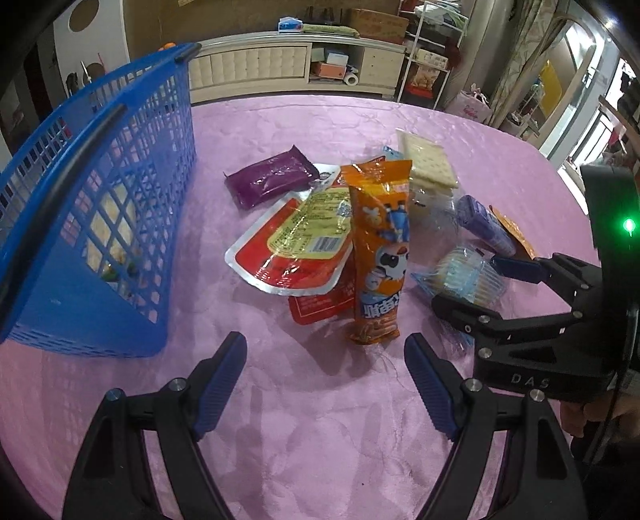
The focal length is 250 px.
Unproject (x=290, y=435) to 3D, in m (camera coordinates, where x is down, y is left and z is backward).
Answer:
(0.094, 0.019, -0.114)

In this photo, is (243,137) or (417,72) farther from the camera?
(417,72)

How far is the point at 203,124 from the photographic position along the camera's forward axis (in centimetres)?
25.2

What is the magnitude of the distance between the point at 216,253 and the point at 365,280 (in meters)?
0.11

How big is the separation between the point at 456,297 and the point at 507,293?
89 mm

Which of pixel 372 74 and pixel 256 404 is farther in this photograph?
pixel 372 74

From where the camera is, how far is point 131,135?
75mm

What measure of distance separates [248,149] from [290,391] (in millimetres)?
228

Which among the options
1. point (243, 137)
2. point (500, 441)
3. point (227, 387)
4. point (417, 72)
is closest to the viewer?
point (227, 387)

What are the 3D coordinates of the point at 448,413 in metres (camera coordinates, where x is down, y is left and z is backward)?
(0.047, -0.040, -0.062)

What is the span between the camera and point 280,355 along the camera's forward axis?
0.14 meters

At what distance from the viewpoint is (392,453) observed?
0.366 feet

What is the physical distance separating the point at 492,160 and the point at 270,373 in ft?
1.32

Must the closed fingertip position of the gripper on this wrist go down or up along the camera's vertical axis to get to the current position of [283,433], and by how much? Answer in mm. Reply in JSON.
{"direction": "down", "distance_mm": 58}

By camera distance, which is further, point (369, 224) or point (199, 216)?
point (199, 216)

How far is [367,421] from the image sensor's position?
4.79 inches

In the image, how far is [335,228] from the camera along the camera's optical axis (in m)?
0.17

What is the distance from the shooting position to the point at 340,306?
0.494ft

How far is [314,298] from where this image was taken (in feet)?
0.50

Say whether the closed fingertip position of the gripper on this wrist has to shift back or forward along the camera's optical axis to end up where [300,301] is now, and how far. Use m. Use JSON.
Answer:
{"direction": "forward", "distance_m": 0.020}

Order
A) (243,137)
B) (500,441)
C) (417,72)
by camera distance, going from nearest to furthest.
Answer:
1. (500,441)
2. (243,137)
3. (417,72)

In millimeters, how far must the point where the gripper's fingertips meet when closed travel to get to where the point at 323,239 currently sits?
60

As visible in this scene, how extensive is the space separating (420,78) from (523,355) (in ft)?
5.44

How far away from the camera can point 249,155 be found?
223 mm

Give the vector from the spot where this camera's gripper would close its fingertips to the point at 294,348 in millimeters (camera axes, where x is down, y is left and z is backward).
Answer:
(13, 17, -9)

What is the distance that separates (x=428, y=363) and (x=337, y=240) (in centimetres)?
9.5

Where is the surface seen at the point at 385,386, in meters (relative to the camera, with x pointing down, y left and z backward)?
(0.071, -0.038, -0.133)
